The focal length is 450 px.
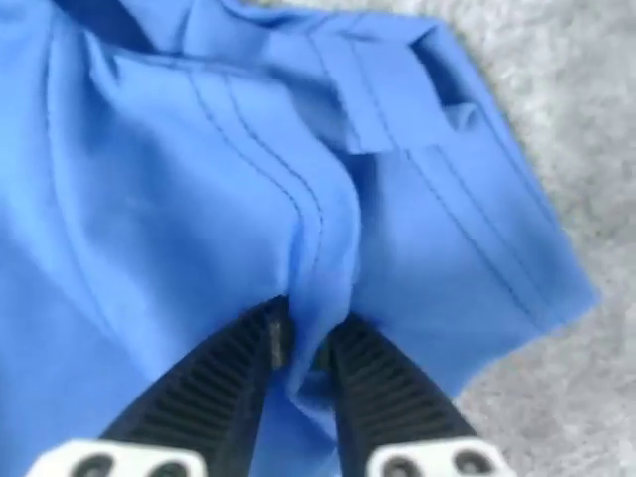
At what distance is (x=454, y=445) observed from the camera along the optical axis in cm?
7.7

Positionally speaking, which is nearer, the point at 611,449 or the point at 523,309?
the point at 523,309

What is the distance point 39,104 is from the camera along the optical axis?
111 mm

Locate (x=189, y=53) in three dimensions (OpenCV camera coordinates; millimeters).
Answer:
(-33, -44, 107)

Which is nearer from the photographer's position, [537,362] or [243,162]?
[243,162]

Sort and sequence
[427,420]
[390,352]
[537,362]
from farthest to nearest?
[537,362], [390,352], [427,420]

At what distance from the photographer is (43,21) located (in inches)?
4.13

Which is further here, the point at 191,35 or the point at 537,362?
the point at 537,362

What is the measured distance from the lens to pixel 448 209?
11.2cm

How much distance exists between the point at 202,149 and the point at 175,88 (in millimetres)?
15

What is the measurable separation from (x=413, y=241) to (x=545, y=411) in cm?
8.0

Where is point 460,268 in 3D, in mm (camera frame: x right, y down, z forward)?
(35, 8, 117)

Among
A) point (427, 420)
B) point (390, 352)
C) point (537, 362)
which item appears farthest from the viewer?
point (537, 362)

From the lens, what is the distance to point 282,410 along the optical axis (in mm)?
135

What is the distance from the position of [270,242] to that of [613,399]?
0.122 m

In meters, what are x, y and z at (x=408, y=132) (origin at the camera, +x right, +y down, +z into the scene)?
(0.019, -0.025, 0.104)

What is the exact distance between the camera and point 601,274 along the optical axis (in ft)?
0.414

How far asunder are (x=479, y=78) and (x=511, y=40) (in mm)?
12

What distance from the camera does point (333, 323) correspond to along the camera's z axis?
0.120m

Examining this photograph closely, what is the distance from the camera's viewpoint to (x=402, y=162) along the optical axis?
108 millimetres

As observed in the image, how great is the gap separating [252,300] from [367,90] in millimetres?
66

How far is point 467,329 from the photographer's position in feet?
0.404
